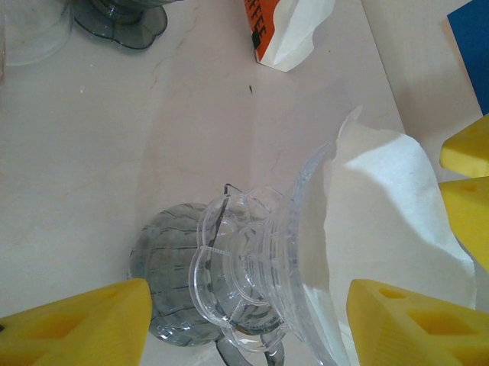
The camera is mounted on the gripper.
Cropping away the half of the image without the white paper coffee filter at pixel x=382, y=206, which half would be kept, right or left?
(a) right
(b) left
(a)
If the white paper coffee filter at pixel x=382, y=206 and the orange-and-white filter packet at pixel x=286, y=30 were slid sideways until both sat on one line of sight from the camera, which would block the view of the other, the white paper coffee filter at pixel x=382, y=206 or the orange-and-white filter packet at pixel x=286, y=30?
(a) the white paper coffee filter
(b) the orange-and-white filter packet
(a)
